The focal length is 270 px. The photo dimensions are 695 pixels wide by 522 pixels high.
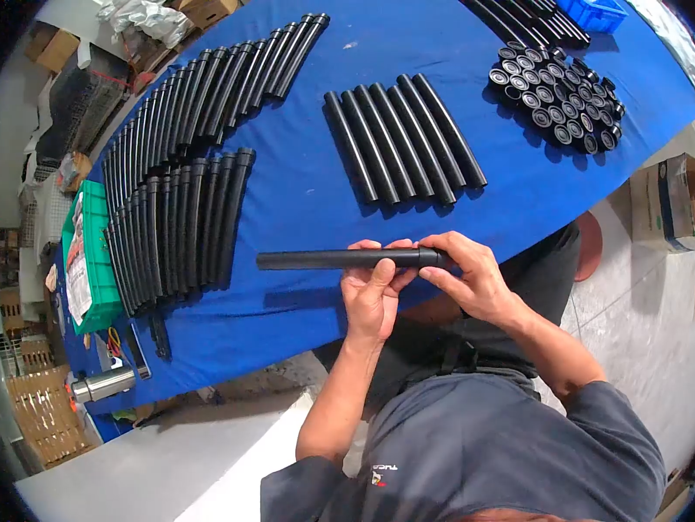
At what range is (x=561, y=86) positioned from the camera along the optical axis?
26.9 centimetres

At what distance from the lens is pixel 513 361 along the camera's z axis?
0.39 m

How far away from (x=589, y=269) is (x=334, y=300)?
0.90 m

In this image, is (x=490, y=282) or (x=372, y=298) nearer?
(x=490, y=282)

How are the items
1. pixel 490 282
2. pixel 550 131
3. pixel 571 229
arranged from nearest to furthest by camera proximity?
pixel 490 282 → pixel 550 131 → pixel 571 229

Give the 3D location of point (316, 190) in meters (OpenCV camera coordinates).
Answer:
(-0.050, -0.114, 0.419)

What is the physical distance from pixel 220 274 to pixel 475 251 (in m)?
0.42

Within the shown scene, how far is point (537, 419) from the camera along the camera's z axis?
0.23 m

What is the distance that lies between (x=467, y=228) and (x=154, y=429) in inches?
61.86

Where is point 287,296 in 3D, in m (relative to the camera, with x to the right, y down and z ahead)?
(-0.100, 0.059, 0.430)

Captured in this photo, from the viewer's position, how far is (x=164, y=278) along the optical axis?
45.1 cm

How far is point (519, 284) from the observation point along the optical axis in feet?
1.31

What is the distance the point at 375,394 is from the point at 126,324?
0.70 meters

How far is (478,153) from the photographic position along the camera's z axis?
0.35 m

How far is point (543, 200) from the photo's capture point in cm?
32.9

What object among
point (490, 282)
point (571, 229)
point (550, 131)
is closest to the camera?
point (490, 282)

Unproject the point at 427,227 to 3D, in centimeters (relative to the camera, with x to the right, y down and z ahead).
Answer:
(11.7, -4.9, 37.6)

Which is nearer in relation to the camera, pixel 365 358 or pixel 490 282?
pixel 490 282

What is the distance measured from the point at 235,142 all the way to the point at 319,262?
0.32 metres

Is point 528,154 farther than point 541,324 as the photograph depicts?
Yes

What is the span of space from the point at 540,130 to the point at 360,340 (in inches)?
17.47

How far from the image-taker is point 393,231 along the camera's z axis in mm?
389

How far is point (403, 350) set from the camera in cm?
45.2
